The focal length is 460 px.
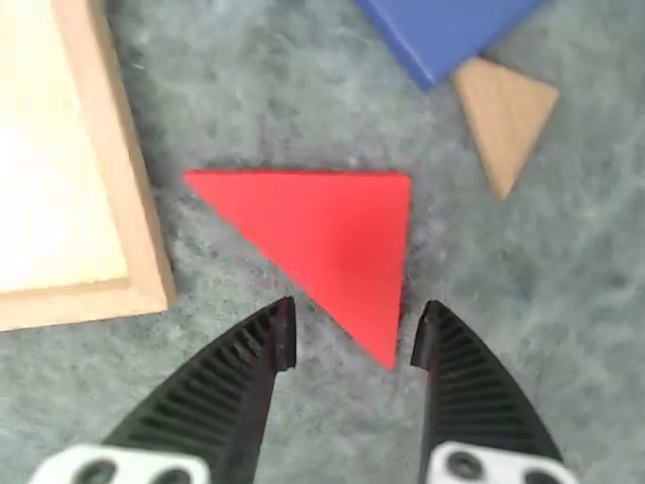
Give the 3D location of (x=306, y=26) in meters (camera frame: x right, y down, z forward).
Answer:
(-0.003, -0.062, 0.137)

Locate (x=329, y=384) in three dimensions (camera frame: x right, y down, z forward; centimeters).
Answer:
(0.5, 5.7, 17.7)

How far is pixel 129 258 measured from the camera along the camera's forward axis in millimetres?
147

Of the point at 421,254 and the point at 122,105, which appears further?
the point at 421,254

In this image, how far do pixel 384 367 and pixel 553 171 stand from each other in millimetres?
92

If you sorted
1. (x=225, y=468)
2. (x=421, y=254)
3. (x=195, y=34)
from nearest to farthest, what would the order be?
(x=225, y=468) < (x=195, y=34) < (x=421, y=254)

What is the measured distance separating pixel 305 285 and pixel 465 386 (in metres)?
0.074

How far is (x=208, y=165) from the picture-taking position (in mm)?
149

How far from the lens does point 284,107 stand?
0.473ft

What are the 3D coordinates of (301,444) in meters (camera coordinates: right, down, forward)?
(-0.006, 0.084, 0.185)

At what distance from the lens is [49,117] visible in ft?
0.457

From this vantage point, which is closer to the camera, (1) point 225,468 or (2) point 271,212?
(1) point 225,468

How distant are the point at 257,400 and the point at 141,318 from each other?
83 mm

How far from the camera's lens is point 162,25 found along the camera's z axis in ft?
0.441

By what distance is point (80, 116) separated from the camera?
14.0 cm

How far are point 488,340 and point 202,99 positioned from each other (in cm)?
13.4

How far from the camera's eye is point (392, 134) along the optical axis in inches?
5.83

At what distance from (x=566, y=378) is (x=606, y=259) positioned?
0.051 metres

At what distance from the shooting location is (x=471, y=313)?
170 mm

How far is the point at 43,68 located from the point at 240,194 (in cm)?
6.7

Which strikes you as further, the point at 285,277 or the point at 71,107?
the point at 285,277

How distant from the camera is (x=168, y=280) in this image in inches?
6.16

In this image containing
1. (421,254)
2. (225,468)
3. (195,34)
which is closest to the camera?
(225,468)
